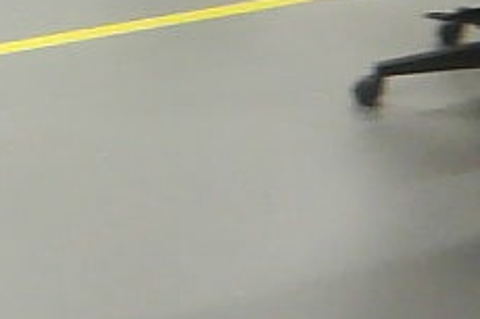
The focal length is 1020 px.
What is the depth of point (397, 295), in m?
1.529
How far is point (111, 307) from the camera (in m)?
1.501
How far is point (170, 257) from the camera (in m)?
1.621
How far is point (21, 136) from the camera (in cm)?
197.7
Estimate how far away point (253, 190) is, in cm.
177.2
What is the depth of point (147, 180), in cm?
184.2
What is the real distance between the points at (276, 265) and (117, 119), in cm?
57.7
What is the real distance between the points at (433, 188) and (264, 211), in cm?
30.4
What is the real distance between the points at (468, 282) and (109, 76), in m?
0.938
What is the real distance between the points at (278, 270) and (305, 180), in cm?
28.5
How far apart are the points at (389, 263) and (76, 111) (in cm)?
72.2
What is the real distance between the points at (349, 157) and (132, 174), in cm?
39.4
